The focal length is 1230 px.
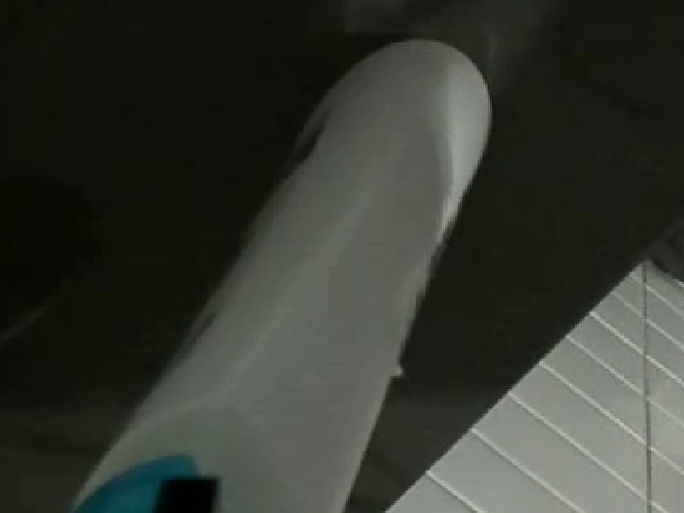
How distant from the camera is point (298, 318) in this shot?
0.225 m

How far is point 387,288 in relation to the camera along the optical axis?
257 mm

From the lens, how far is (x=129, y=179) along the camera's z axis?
389 mm

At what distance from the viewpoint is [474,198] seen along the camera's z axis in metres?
0.366

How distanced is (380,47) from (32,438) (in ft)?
0.630

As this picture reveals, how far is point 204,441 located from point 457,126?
0.170 metres

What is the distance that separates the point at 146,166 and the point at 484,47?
0.365ft

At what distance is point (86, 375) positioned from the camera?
1.379ft

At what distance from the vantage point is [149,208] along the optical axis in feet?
1.284

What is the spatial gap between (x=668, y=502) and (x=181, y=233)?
595mm

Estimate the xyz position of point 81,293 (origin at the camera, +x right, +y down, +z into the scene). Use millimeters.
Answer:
(-87, 13, 409)

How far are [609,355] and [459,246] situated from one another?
2.247ft

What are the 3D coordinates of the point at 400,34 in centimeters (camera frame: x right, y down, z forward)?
(1.6, -6.2, 35.2)

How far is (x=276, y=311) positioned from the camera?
225mm

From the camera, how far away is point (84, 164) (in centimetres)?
39.1

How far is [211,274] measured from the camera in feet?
1.298

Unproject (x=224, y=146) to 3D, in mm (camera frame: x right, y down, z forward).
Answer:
(-36, -33, 377)
